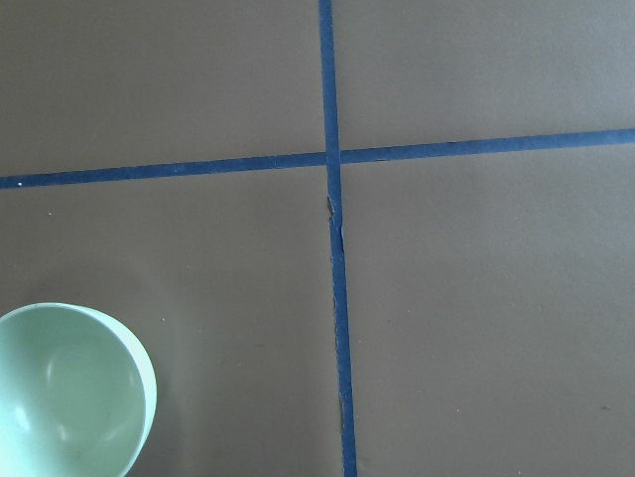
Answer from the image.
The range from the camera to pixel (96, 29) is 14.3in.
Seen from the camera, pixel (124, 243) lies at a depth of 14.2in.
The range from the camera to pixel (145, 260) is 14.1in.
The distance between the camera and pixel (253, 420) comes out to 13.8in.
From the viewpoint of this photo, pixel (623, 141) is 13.0in away.
